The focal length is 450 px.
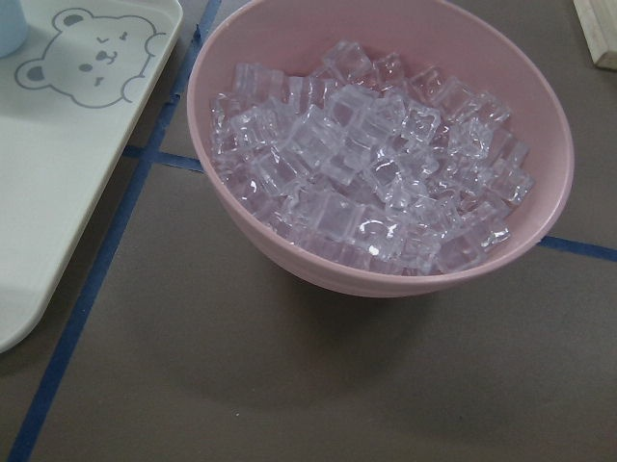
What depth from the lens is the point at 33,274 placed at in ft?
0.866

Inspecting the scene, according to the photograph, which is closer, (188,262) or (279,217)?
(279,217)

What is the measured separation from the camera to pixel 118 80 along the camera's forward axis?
0.340 metres

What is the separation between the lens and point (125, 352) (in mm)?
252

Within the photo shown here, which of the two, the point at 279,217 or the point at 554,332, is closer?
the point at 279,217

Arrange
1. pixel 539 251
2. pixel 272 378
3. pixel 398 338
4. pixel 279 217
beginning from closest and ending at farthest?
pixel 279 217
pixel 272 378
pixel 398 338
pixel 539 251

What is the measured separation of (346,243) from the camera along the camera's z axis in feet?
0.766

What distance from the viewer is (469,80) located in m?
0.291

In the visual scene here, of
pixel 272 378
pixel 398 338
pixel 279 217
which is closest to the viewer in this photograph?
pixel 279 217

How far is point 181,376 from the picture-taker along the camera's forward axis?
250 millimetres

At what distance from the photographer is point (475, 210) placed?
256 mm

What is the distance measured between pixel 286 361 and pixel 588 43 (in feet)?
1.376

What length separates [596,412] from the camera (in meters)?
0.269

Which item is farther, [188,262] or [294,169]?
[188,262]

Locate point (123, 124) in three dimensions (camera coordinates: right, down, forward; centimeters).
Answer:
(-13.3, -7.8, 32.1)

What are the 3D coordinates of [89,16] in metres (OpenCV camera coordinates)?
(-0.180, -0.178, 0.367)

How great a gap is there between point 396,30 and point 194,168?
165mm

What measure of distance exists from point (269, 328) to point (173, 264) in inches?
2.86

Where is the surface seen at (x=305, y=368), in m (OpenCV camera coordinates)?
(-0.002, 0.078, 0.260)

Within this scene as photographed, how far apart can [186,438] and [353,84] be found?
0.233 metres

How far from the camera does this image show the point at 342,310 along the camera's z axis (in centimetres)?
27.9

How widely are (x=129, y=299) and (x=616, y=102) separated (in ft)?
1.427

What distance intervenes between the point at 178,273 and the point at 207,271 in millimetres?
17
